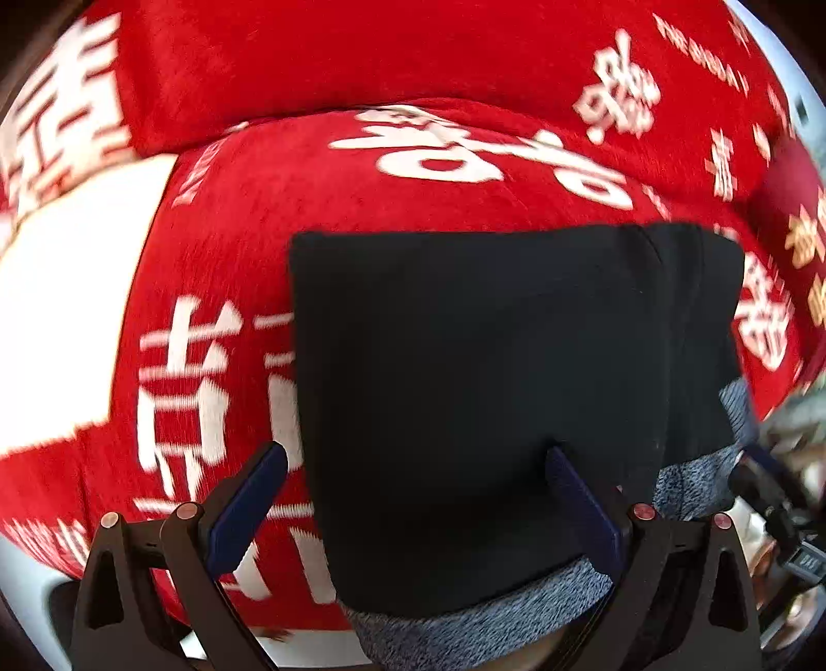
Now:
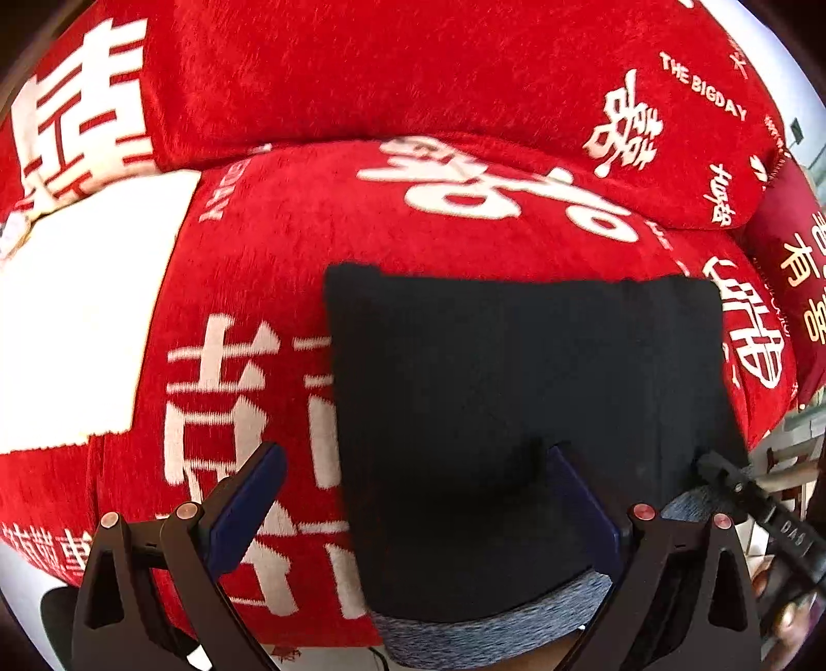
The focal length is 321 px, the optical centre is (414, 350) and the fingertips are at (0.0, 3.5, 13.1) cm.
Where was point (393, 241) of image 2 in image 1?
[363, 210]
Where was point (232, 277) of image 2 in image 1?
[199, 259]
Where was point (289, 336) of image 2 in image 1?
[251, 314]
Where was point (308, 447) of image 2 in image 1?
[269, 428]
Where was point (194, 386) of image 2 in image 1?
[163, 372]
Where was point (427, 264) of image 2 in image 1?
[397, 230]
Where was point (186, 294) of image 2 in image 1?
[157, 280]
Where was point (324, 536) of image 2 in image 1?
[289, 520]
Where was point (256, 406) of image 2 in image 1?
[219, 388]
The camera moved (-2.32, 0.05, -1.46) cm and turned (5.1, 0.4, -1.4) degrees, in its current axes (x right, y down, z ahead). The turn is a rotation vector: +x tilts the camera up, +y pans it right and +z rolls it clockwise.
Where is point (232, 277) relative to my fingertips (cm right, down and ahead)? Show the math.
Same point in image 1: (199, 259)
Lens distortion: too large to triangulate
Depth ≈ 22.6 cm
Right of the camera ≈ -14.8 cm
Down from the camera ≈ -5.9 cm
Offset = (right, down, depth) - fingertips = (-14.8, -5.9, 22.6) - (0.0, 3.5, 13.1) = (-14.8, -9.4, 9.5) cm
If I closed now, would that point be between the fingertips? no
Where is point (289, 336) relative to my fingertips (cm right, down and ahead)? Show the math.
Same point in image 1: (251, 314)
Lens distortion: too large to triangulate
Depth ≈ 20.7 cm
Right of the camera ≈ -8.5 cm
Down from the camera ≈ -1.0 cm
Offset = (right, down, depth) - fingertips = (-8.5, -1.0, 20.7) - (0.0, 3.5, 13.1) = (-8.5, -4.5, 7.6) cm
If I closed now, would that point be between the fingertips? no
